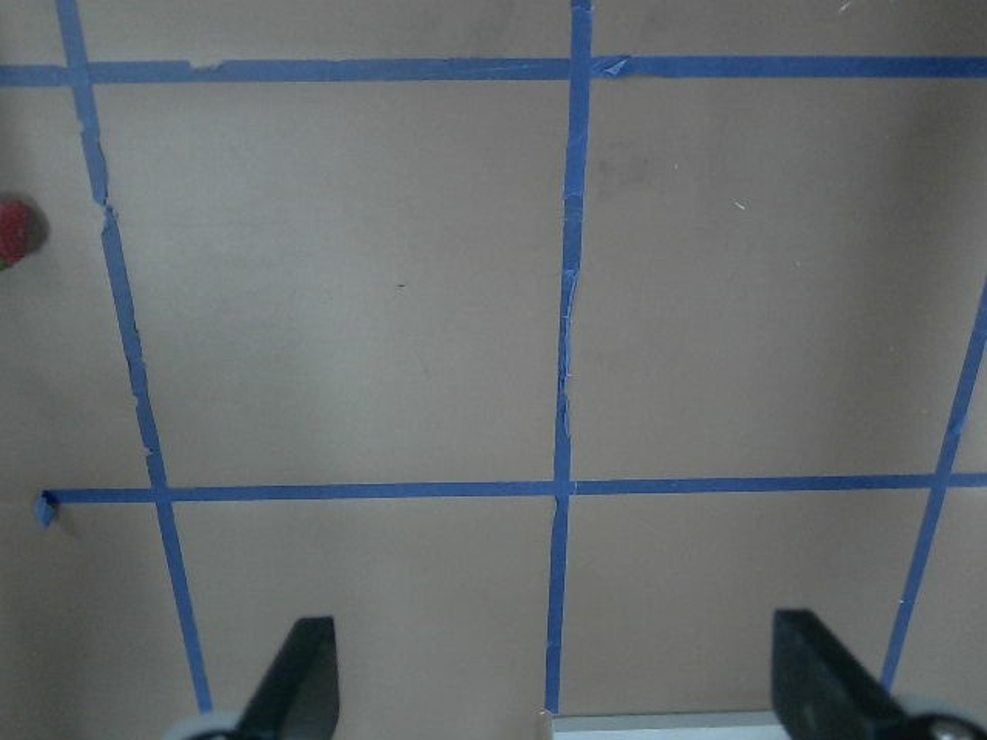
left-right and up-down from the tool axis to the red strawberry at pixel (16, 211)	left 0.26m and up 0.12m
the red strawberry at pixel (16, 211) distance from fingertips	0.35m
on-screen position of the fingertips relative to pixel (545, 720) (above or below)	above
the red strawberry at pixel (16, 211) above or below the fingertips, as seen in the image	above
